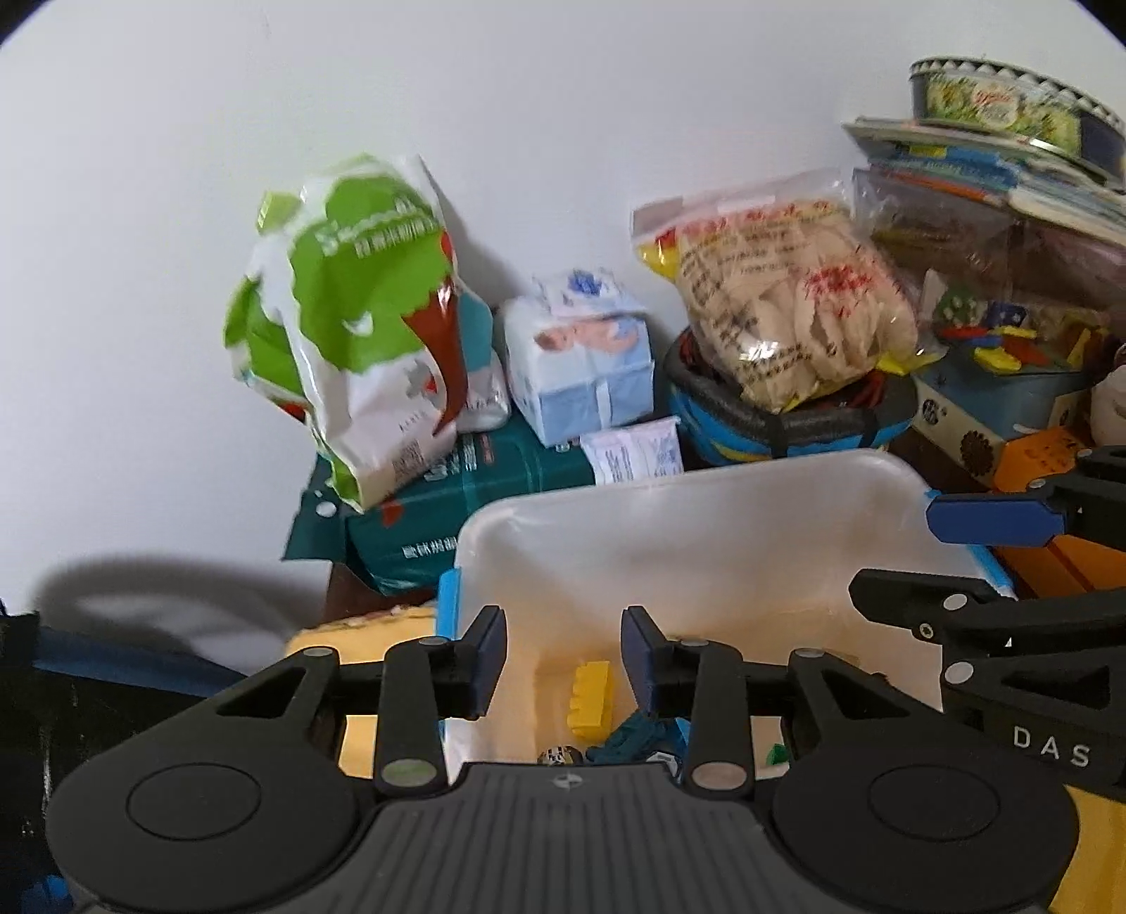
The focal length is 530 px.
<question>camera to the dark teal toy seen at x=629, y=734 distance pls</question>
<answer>29.7 centimetres</answer>
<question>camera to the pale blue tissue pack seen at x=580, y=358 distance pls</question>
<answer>38.9 centimetres</answer>
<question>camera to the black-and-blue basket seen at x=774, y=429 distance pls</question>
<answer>40.7 centimetres</answer>
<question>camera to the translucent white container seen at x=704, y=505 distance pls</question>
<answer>29.6 centimetres</answer>
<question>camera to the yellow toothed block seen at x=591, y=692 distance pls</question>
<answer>31.3 centimetres</answer>
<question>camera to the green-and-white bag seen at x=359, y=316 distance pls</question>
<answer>35.3 centimetres</answer>
